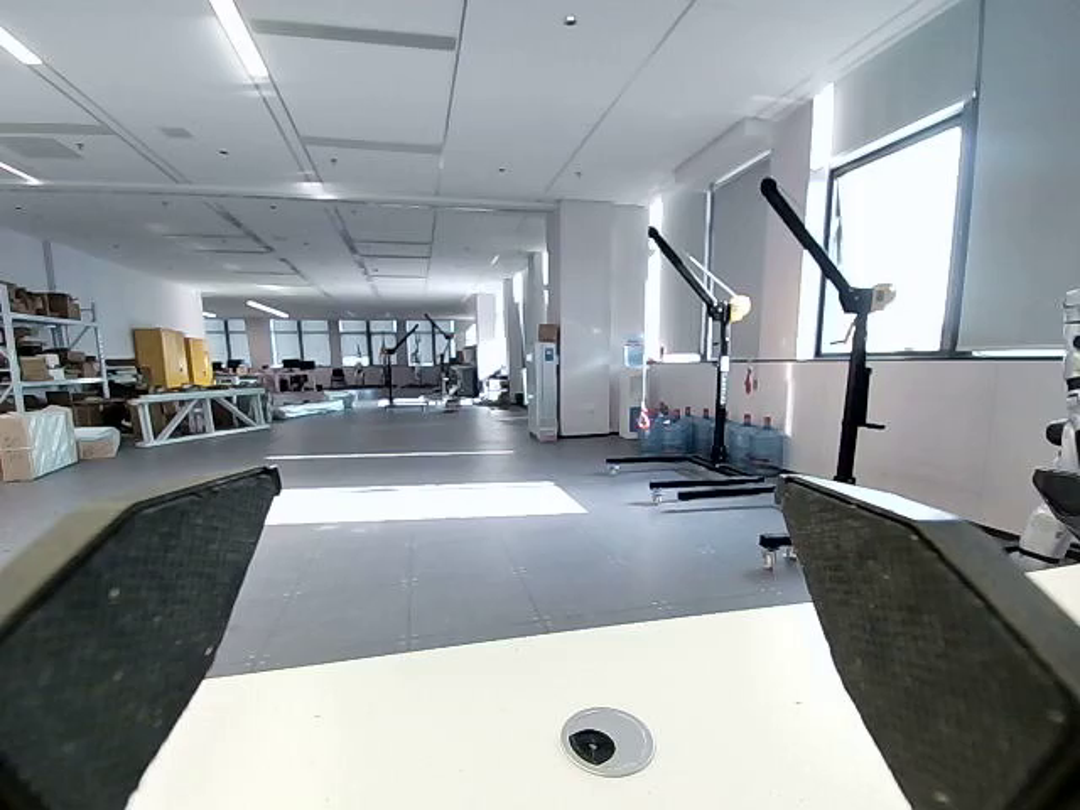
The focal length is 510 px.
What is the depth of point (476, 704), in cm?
36.2
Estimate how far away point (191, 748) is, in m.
0.323
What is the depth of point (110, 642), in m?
0.056
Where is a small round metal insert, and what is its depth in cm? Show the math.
Location: (604, 741)
Endpoints: (562, 742), (653, 742)
Apparent size = 653 - 562 = 91 px
Real size ≈ 5.7 cm
Depth = focal length · real size / apparent size = 510 · 5.7 / 91 = 31.9 cm
